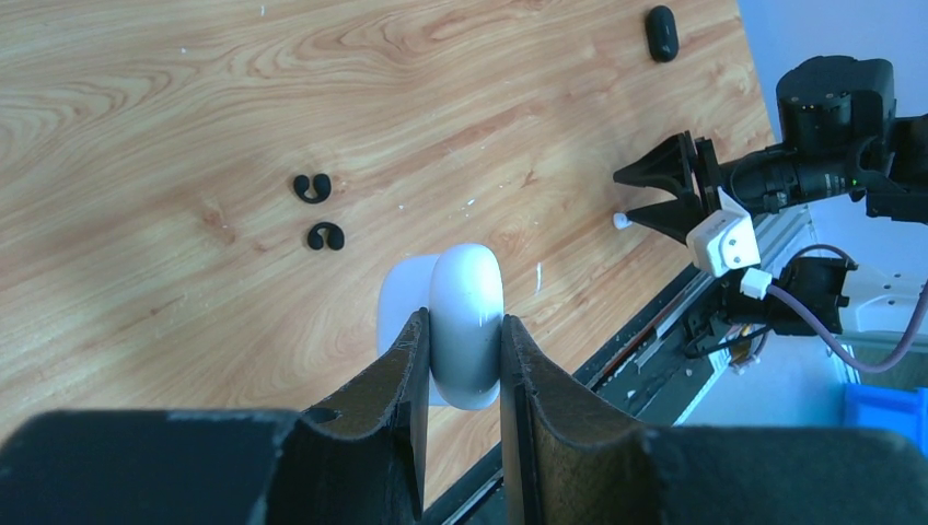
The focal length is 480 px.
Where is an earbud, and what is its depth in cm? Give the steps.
Position in the image: (320, 181)
Edge pixels: (293, 188), (331, 188)
Size in pixels = 331 − 293 = 38 px
Real size ≈ 2.6 cm
Distance = focal length × real size / size in pixels = 480 × 2.6 / 38 = 32.8 cm
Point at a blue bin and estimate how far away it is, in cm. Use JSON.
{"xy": [888, 409], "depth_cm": 80.9}
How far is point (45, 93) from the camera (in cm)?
27.6
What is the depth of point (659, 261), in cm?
58.6
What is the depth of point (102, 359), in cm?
28.7
